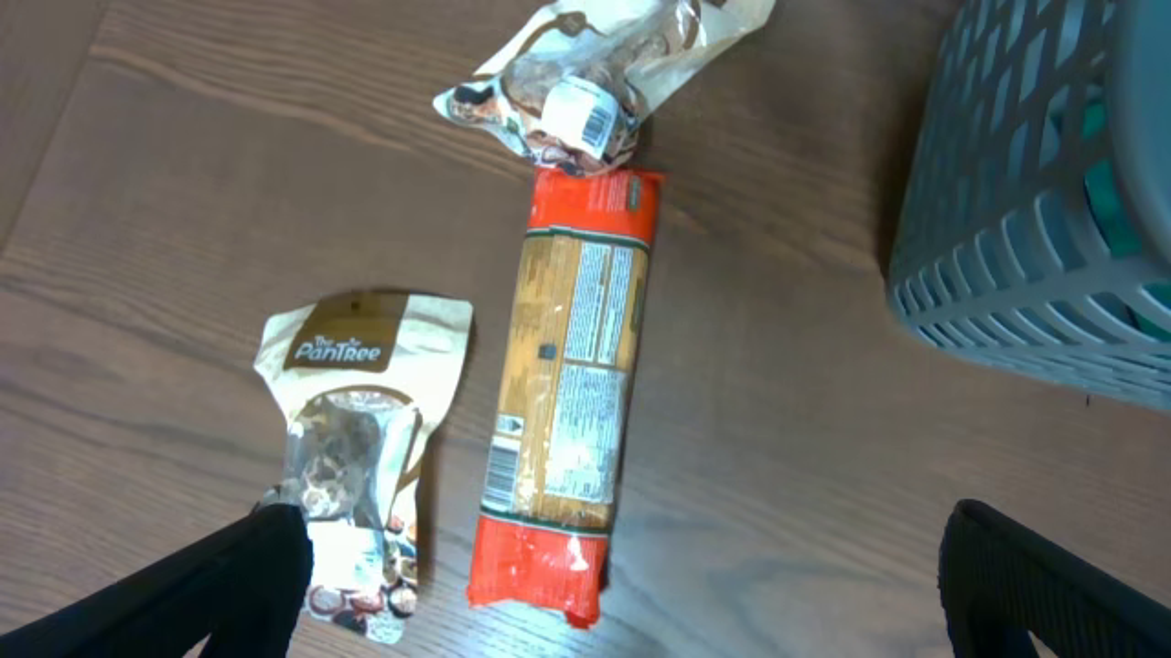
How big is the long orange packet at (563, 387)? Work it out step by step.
Physical size ≈ 26.4 cm
Edges: (533, 603), (594, 178)
Apparent size = √((594 − 533)² + (603 − 178)²) = 429 px
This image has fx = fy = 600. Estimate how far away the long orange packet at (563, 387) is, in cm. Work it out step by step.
Depth = focal length × physical size / apparent size = 600 × 26.4 / 429 = 36.9 cm
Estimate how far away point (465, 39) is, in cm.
44.3
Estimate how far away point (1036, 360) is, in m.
0.28
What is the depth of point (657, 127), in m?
0.42
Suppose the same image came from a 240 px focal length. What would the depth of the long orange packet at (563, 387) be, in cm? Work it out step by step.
Depth = focal length × physical size / apparent size = 240 × 26.4 / 429 = 14.8 cm
